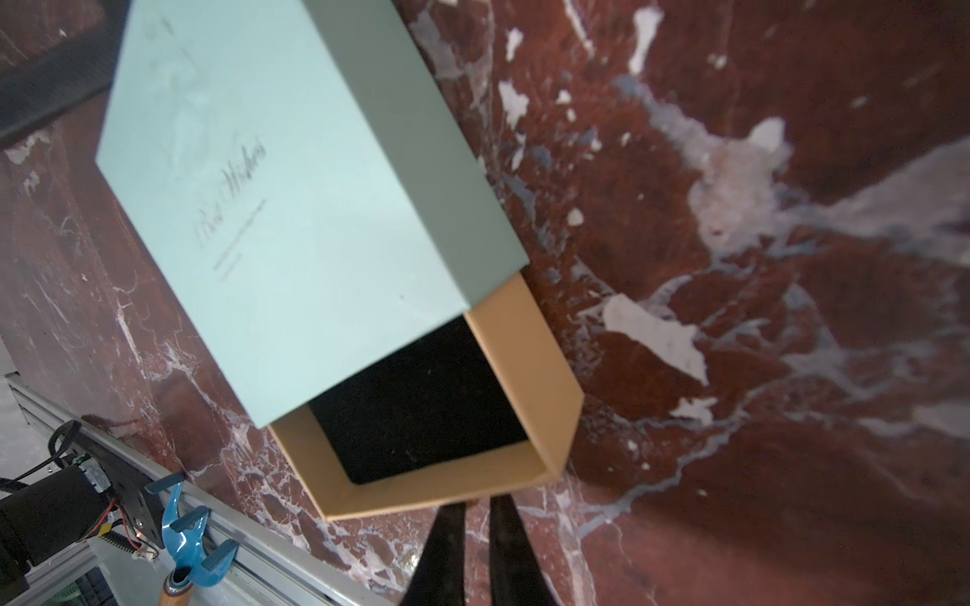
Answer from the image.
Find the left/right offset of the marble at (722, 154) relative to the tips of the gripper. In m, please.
right by 0.048 m

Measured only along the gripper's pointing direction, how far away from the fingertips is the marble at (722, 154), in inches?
0.4 in

